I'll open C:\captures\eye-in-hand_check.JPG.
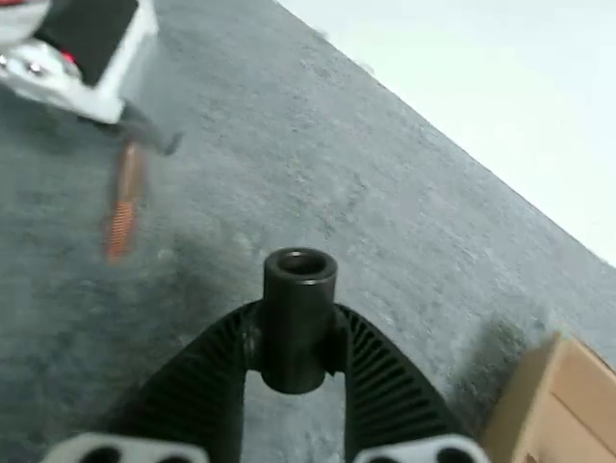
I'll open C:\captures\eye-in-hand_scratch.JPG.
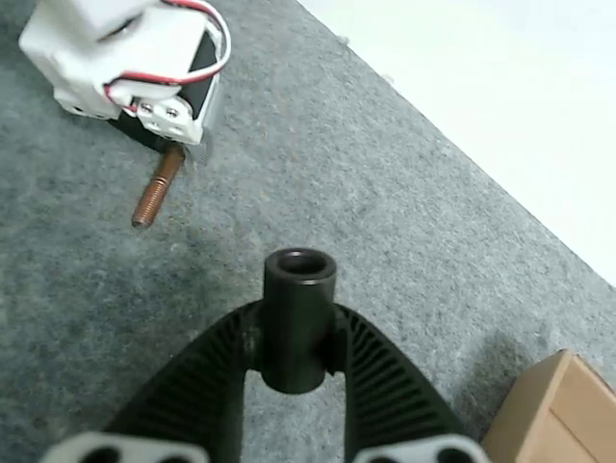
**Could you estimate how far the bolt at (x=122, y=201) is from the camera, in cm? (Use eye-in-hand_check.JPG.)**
20 cm.

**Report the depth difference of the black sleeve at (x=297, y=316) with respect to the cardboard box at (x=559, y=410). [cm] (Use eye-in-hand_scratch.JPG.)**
-16 cm.

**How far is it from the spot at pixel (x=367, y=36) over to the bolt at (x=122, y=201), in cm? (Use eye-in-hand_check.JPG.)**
33 cm.

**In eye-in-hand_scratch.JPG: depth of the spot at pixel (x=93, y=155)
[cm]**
23 cm.

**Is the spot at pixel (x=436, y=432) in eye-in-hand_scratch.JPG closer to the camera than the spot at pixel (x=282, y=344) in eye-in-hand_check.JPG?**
Yes.

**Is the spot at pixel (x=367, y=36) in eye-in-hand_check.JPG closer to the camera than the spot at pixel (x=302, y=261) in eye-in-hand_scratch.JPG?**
No.

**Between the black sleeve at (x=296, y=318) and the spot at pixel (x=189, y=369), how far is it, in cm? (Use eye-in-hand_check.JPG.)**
3 cm.

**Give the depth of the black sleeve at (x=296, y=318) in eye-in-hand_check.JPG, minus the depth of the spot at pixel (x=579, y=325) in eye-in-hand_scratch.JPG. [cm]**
-24 cm.

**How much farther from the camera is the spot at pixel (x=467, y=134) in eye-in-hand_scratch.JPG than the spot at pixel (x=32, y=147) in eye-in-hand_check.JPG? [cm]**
21 cm.

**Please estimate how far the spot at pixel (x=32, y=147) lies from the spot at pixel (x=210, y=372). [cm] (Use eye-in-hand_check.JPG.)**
19 cm.

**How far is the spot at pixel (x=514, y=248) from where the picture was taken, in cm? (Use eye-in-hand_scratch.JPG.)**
38 cm.

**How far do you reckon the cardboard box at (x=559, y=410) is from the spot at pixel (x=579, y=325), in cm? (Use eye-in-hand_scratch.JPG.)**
11 cm.

